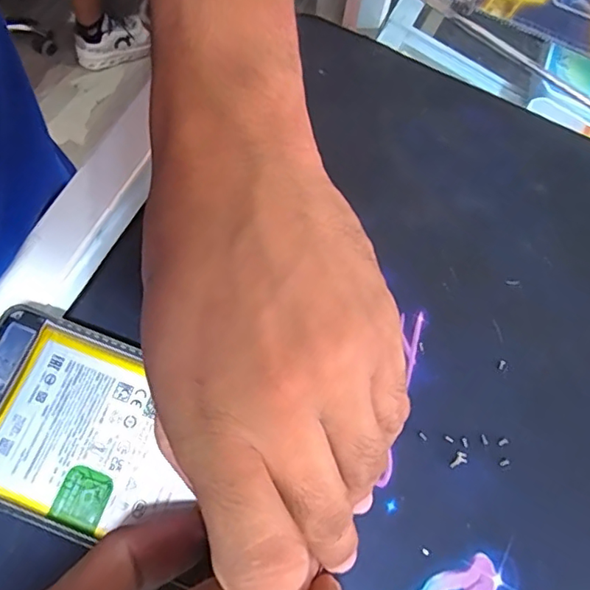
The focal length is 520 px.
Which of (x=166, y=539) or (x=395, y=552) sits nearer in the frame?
(x=166, y=539)

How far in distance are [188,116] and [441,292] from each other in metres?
0.145

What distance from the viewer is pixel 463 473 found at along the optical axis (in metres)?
0.225

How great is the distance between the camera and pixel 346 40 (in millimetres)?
284

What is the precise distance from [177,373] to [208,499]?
3.3 cm

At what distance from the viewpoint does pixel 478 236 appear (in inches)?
9.91

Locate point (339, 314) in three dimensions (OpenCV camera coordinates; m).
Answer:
(0.012, 0.005, 0.147)

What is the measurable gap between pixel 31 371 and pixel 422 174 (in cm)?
20.3

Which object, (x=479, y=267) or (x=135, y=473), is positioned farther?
(x=479, y=267)

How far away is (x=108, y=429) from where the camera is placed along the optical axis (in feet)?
0.709

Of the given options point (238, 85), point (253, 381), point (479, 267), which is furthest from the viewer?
point (479, 267)

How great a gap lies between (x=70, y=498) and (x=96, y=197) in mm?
137

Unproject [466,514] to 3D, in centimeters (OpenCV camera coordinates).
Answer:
(7.1, 9.0, 22.1)

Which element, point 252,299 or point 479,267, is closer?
point 252,299

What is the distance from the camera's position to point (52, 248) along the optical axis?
248mm

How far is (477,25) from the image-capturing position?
0.926ft

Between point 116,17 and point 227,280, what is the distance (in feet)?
5.213

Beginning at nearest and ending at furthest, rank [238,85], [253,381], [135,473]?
[253,381], [238,85], [135,473]

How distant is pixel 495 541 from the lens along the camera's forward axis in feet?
0.717

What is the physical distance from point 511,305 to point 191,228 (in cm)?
16.4

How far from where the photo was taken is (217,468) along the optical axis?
135 mm

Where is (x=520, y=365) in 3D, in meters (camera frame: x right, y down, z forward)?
(0.103, 0.032, 0.238)

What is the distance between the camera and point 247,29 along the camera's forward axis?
0.165 metres
